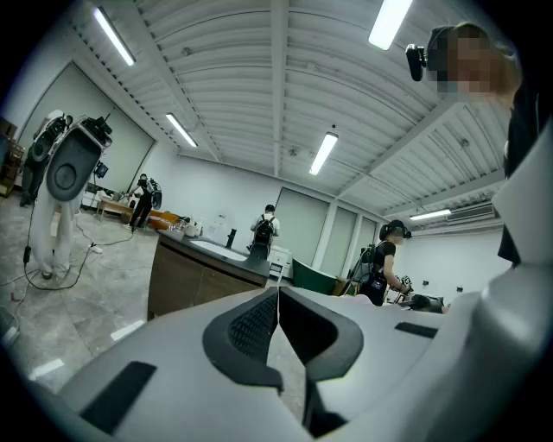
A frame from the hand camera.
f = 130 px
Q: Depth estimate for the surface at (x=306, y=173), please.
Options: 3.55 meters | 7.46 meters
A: 3.55 meters
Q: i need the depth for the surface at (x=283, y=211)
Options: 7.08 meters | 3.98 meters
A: 3.98 meters
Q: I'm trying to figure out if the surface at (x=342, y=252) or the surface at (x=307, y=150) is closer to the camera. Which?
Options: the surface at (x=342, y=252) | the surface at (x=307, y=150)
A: the surface at (x=307, y=150)
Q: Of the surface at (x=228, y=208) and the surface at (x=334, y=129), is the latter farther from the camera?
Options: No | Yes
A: No
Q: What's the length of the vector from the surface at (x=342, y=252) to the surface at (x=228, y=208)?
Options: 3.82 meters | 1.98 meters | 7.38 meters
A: 3.82 meters
